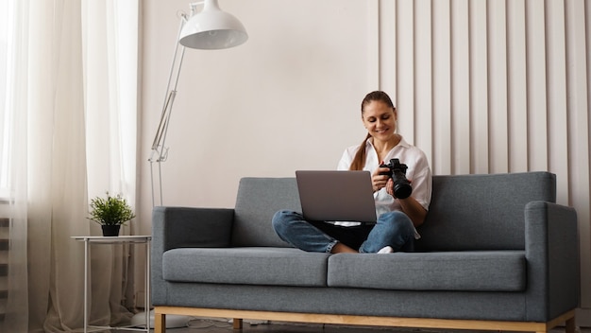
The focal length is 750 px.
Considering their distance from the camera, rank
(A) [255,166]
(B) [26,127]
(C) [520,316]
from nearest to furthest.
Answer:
1. (C) [520,316]
2. (B) [26,127]
3. (A) [255,166]

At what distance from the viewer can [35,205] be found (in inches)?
129

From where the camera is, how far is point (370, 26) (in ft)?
11.8

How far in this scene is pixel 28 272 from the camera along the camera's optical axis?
128 inches

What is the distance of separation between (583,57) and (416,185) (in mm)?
973

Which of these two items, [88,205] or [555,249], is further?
[88,205]

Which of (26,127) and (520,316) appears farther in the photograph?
(26,127)

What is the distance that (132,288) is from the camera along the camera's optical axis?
156 inches

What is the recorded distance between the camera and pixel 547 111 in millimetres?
3289

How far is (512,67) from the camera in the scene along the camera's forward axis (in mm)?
3352

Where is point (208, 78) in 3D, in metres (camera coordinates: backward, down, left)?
(-4.00, -0.47, 0.47)

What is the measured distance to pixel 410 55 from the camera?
3.51 metres

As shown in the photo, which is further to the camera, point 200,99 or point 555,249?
point 200,99

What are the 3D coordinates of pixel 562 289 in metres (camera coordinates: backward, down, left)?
(-2.56, 0.42, -0.92)

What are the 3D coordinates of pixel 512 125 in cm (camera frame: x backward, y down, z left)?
(-334, -18, -97)

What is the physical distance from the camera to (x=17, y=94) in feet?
10.5

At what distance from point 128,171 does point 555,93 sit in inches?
86.9

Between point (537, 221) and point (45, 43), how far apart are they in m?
2.24

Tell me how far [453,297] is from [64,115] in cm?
198

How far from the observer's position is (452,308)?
8.01ft

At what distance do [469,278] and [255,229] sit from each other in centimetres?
122

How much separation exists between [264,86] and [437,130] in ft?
3.08

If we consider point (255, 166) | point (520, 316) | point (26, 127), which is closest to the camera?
point (520, 316)
